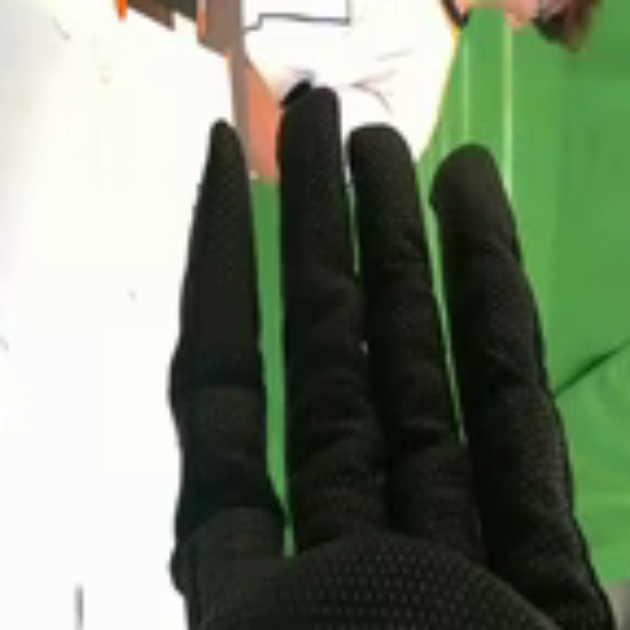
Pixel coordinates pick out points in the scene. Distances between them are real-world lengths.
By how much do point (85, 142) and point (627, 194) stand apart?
139.3 cm

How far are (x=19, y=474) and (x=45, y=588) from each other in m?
0.029

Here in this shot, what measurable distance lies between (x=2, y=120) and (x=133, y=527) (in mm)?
126

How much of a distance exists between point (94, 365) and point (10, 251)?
0.053 metres

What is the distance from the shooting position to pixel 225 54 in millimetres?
454

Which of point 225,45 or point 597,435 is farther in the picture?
point 597,435

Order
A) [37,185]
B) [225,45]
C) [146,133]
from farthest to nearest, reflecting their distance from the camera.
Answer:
[225,45] > [146,133] > [37,185]

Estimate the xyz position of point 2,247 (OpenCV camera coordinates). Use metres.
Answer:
(-0.111, -0.014, 0.194)

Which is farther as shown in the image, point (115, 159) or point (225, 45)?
point (225, 45)

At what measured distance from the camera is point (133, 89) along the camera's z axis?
0.289m

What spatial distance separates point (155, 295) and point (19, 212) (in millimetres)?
103

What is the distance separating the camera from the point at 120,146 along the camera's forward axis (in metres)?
0.274

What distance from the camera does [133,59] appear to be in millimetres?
291

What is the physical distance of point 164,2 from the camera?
33.3 cm

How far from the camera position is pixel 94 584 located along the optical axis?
0.236m

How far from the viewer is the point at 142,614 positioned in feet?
0.893

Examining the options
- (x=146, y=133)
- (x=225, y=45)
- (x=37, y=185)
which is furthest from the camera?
(x=225, y=45)

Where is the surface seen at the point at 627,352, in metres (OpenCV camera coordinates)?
(0.876, 0.058, 1.275)

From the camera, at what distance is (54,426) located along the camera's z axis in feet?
0.709

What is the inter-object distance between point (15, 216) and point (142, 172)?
99 millimetres

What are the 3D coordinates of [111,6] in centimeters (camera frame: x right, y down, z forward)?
(-10.3, -8.9, 27.2)

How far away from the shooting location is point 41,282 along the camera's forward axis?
0.699ft

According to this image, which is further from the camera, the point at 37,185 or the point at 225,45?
the point at 225,45
